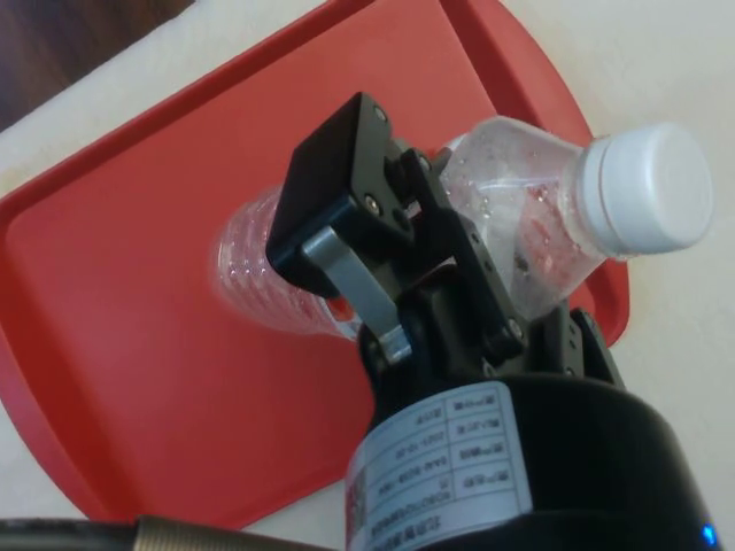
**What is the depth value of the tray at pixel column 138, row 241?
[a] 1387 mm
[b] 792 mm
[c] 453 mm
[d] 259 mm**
c

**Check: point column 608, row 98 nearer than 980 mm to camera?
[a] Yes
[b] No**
a

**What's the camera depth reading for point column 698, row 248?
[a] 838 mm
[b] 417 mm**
b

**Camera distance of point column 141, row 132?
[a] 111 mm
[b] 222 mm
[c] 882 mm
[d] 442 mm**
d

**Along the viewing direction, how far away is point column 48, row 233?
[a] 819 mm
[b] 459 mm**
b

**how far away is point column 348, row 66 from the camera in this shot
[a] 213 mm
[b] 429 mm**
b

